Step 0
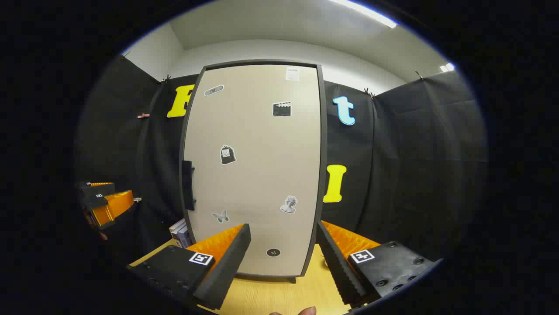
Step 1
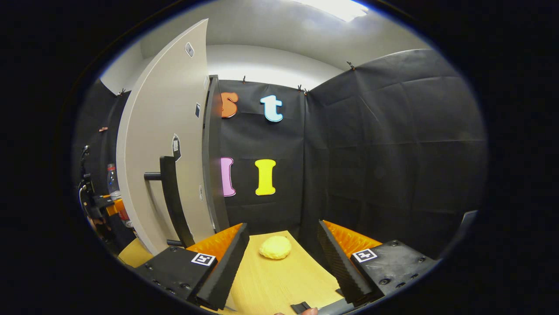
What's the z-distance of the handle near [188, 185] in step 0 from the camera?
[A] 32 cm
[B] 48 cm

[A]

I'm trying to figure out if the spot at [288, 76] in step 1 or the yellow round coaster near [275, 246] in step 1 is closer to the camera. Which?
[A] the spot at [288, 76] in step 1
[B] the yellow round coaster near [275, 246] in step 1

[B]

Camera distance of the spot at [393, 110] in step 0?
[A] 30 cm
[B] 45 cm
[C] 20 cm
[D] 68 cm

[D]

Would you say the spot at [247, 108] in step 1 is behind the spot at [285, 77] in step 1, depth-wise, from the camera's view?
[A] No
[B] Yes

[A]

